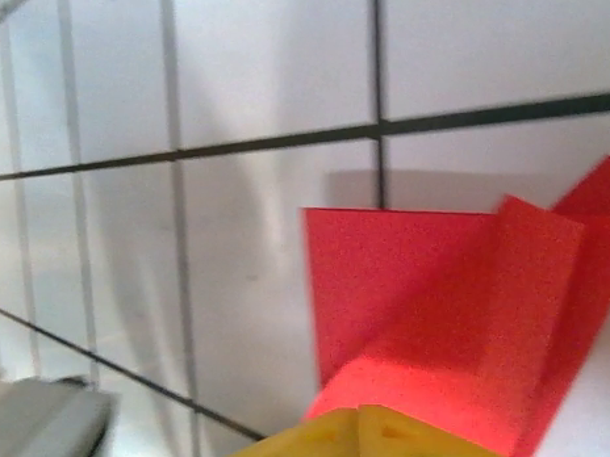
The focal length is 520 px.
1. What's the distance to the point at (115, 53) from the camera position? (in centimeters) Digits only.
23.3
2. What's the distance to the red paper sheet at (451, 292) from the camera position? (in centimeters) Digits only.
11.6
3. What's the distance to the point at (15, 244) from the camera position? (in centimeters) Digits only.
36.9
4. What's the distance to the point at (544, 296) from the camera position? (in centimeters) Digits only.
10.0
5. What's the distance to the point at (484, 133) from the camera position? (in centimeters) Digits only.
11.0
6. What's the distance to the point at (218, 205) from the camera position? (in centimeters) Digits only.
18.6
